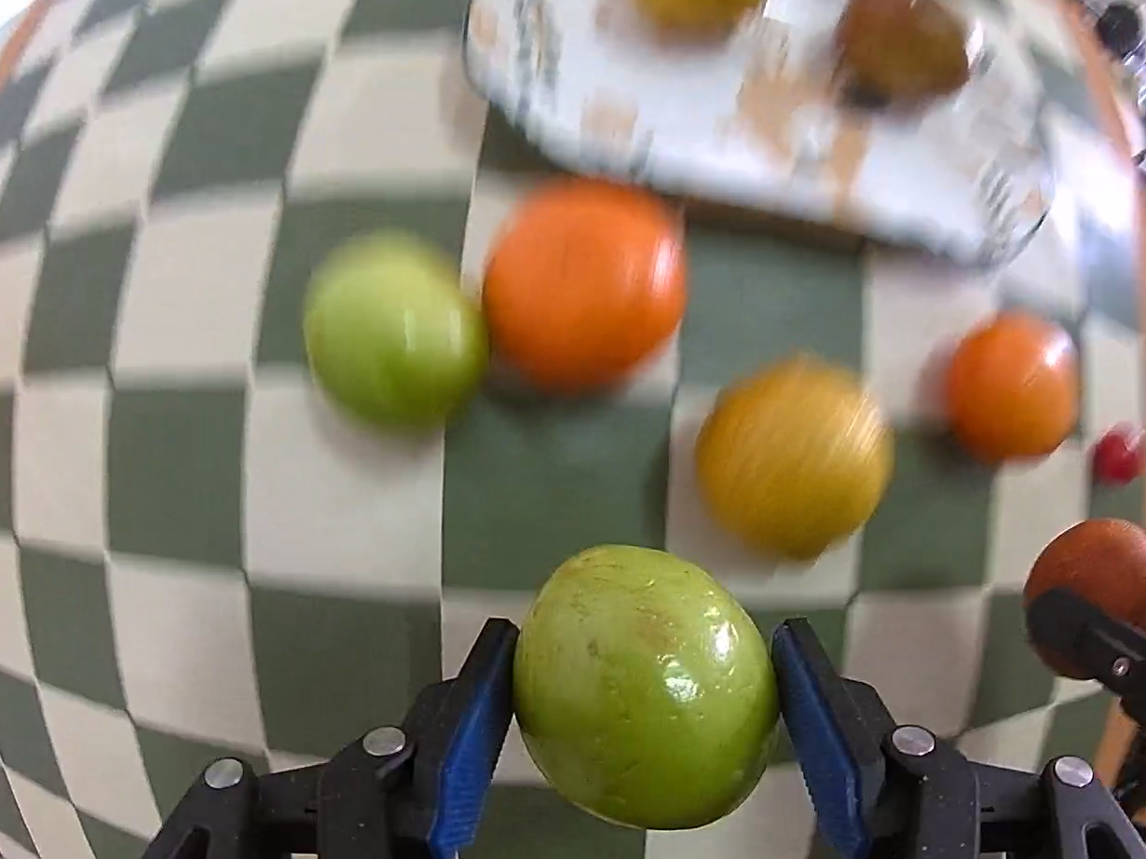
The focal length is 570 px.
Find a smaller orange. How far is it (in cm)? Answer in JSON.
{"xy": [1013, 388], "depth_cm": 18.4}
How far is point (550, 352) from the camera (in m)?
0.16
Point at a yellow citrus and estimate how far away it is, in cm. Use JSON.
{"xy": [794, 458], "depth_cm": 15.3}
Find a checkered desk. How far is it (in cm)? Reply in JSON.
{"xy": [174, 500], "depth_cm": 16.2}
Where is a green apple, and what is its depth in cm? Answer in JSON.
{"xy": [645, 691], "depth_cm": 8.8}
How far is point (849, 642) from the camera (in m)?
0.21
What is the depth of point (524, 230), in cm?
14.7
